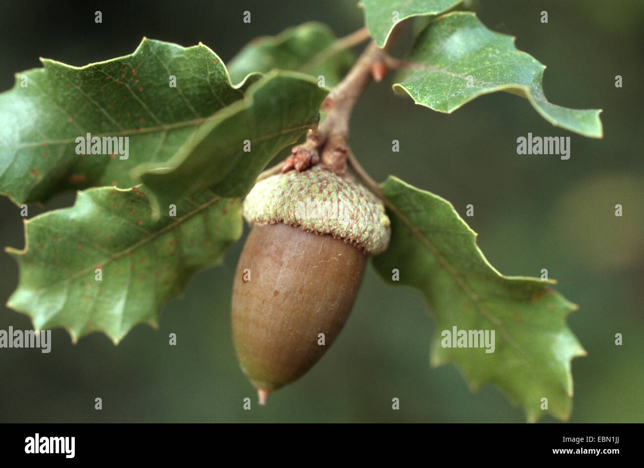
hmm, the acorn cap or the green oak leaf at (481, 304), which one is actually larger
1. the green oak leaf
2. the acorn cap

1

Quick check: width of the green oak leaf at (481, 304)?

0.016 metres.

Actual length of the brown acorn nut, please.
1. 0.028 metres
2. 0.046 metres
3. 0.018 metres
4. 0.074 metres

1

